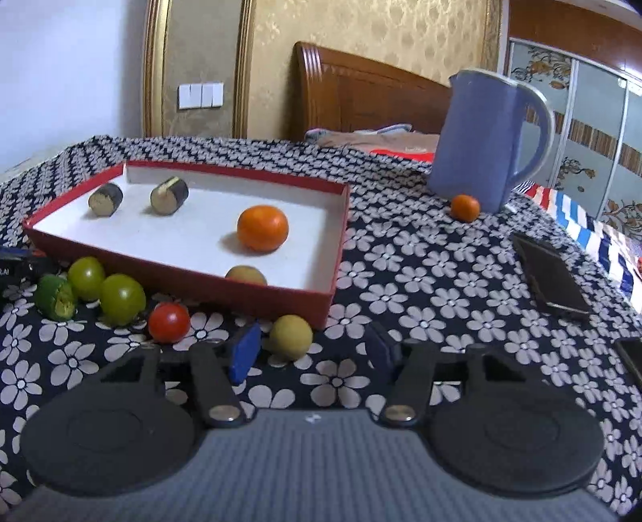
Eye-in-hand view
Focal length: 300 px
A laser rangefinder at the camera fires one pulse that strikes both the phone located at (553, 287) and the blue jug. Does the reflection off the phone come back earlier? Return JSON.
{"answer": "yes"}
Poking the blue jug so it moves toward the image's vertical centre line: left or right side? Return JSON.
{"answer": "right"}
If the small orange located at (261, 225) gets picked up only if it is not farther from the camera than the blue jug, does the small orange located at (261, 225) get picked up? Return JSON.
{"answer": "yes"}
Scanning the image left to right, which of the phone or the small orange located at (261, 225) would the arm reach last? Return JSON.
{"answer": "the phone"}
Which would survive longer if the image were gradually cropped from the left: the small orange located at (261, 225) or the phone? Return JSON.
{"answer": "the phone"}
